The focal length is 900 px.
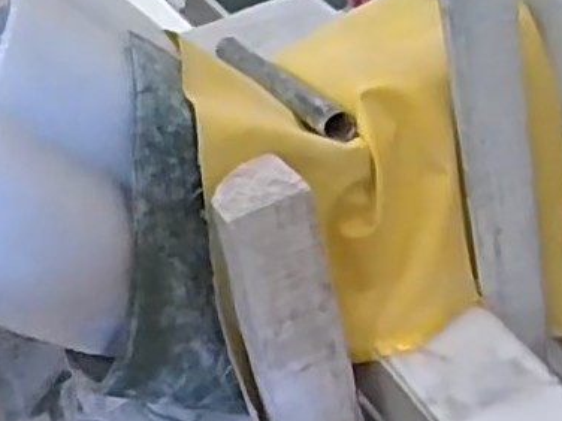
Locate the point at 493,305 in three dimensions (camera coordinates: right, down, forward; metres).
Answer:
(0.179, 0.082, 0.782)

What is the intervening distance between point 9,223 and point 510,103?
39.8cm

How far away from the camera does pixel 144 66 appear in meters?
0.60

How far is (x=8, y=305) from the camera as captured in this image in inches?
20.90

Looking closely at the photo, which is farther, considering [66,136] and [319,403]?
[319,403]

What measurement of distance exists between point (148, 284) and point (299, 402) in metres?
0.16

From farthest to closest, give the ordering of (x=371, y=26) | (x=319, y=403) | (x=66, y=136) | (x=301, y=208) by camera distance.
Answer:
(x=371, y=26), (x=319, y=403), (x=301, y=208), (x=66, y=136)

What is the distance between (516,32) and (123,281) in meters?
0.35

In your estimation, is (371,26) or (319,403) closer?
(319,403)

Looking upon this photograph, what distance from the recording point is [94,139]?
21.85 inches

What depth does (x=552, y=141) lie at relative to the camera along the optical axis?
755mm

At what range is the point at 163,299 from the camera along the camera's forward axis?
609 millimetres

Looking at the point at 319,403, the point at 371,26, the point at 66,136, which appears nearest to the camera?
the point at 66,136

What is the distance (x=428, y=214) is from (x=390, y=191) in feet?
0.11

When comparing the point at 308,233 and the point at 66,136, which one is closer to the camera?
the point at 66,136

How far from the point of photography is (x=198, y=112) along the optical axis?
24.80 inches

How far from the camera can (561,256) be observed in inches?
31.99

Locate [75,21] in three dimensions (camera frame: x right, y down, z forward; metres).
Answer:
(-0.129, -0.117, 0.556)

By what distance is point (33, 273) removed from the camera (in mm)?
531

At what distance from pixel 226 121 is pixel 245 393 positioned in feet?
0.69

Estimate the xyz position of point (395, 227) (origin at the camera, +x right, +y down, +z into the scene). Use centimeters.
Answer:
(8.7, 1.4, 70.6)

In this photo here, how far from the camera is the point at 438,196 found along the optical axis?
705mm

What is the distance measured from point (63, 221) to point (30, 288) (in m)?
0.05
